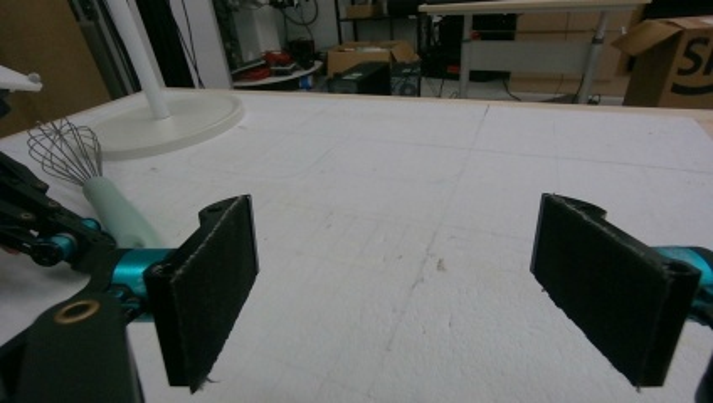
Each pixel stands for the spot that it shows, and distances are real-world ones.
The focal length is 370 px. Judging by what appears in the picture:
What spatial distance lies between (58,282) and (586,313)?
0.288 m

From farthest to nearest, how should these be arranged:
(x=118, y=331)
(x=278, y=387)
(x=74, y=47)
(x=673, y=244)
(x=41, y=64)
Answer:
(x=74, y=47) → (x=41, y=64) → (x=673, y=244) → (x=278, y=387) → (x=118, y=331)

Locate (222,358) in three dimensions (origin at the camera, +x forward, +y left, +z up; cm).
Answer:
(17.7, 6.4, -7.6)

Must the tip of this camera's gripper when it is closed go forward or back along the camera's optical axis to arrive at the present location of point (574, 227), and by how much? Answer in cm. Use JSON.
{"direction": "back", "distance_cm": 2.5}

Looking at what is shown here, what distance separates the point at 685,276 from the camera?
0.061m

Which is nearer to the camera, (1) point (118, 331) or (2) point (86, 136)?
(1) point (118, 331)

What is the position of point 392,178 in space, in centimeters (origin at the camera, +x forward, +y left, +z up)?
(31.0, -3.2, 2.0)

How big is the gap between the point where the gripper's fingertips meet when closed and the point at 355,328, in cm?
9.2

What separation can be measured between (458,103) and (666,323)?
1.385 ft

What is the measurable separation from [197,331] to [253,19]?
3.194 metres

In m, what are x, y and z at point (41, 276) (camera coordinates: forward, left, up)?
(0.240, 0.208, -0.049)

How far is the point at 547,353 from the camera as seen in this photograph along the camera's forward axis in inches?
6.48

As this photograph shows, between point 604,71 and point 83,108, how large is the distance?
9.440 ft

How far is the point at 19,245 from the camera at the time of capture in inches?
8.46

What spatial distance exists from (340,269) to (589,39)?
2482mm

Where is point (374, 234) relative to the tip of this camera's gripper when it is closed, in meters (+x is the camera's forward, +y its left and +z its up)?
(0.137, -0.004, -0.013)

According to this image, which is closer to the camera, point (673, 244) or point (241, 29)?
point (673, 244)

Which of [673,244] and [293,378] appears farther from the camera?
[673,244]

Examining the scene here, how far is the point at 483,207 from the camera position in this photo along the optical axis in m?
0.264

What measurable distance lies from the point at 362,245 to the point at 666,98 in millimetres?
1645

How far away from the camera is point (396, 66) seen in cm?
206.7

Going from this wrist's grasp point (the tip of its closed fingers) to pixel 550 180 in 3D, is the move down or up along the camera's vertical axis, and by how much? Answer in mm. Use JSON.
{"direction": "up", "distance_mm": 26}

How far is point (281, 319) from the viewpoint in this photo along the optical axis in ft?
0.636

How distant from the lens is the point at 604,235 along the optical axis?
77mm

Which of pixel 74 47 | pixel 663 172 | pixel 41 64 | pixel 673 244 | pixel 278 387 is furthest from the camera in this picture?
pixel 74 47

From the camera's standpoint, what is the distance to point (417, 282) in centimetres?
20.8

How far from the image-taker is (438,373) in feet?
0.528
